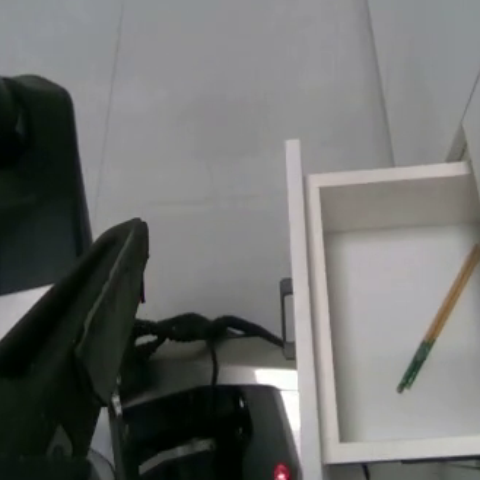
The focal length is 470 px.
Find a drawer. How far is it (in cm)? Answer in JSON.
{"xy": [387, 222], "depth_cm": 65.3}
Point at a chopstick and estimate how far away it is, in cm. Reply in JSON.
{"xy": [458, 286], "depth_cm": 62.4}
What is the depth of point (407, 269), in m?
0.64
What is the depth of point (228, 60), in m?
1.34
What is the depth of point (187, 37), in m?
1.40
